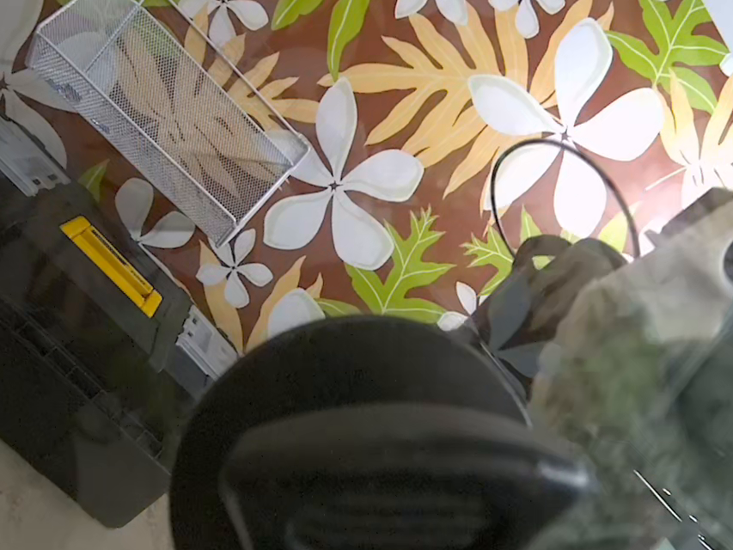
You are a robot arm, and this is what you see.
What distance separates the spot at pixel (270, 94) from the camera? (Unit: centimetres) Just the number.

74.2

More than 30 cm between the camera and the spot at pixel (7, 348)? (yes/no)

Yes.

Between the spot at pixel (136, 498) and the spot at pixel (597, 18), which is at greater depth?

spot at pixel (597, 18)

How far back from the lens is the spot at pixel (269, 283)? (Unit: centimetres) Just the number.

78.1

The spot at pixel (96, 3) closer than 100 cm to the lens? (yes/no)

Yes.

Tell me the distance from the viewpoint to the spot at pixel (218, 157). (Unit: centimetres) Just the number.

74.9

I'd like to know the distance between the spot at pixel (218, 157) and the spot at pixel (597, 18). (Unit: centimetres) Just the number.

52.6

